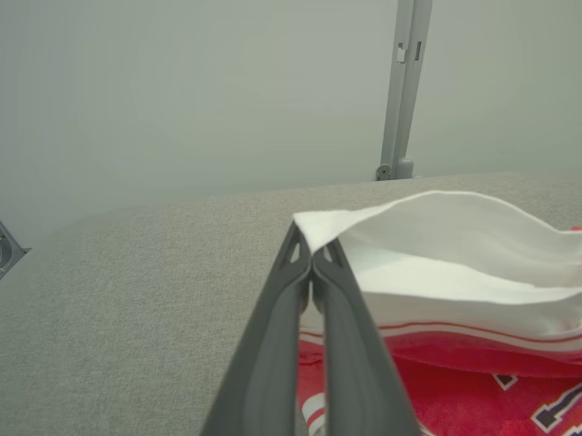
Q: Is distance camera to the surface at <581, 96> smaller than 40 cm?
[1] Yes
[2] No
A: 2
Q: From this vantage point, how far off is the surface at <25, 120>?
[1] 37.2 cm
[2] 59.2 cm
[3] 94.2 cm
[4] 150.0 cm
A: 2
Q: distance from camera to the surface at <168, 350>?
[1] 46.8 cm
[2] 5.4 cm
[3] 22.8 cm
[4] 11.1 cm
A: 3
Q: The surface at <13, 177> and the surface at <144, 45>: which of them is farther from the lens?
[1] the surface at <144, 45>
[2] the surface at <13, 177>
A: 2
